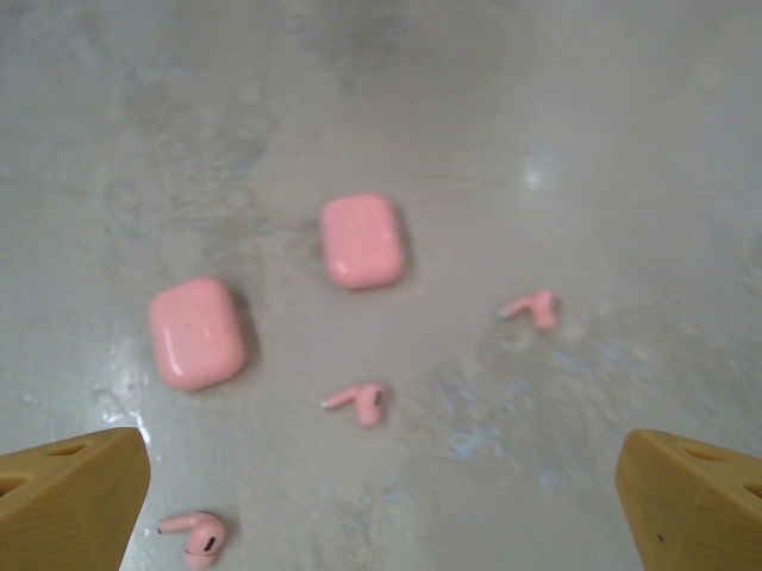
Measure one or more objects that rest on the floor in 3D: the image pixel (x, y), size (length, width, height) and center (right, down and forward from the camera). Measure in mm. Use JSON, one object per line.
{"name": "pink earbud case", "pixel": [198, 342], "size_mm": [56, 44, 19], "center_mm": [-99, 28, 255]}

